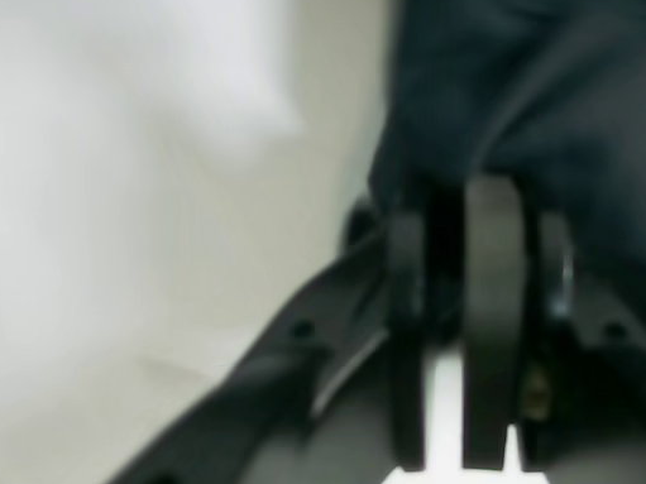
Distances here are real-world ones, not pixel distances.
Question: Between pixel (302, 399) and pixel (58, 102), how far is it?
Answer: 17.7 centimeters

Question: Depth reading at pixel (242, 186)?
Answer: 20.7 centimeters

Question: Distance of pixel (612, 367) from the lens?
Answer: 7.3 centimeters

